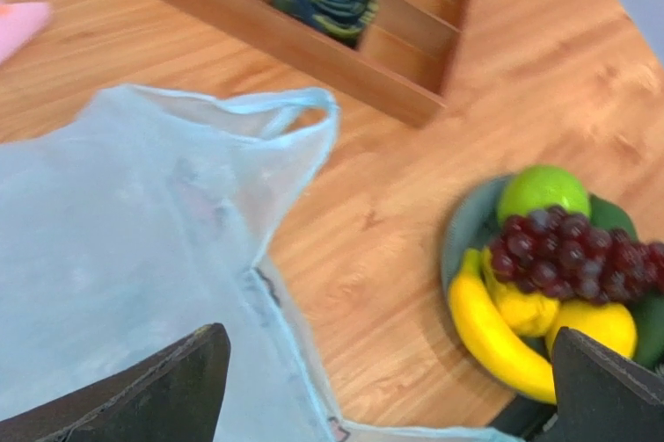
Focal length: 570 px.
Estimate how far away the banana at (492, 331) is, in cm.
48.0
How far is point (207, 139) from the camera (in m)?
0.430
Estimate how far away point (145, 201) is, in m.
0.413
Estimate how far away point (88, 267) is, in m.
0.381
